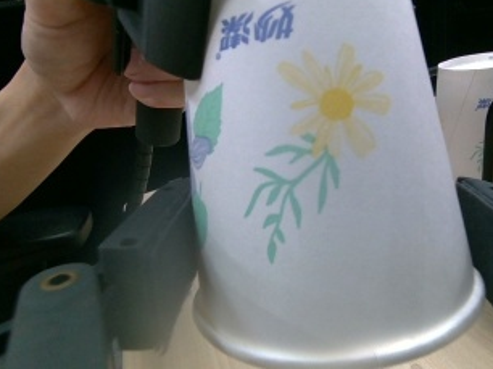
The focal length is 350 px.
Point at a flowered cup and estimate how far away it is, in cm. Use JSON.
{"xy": [339, 279], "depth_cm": 6.0}
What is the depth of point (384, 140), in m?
0.062
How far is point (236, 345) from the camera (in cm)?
6.5
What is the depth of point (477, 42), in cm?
126.0
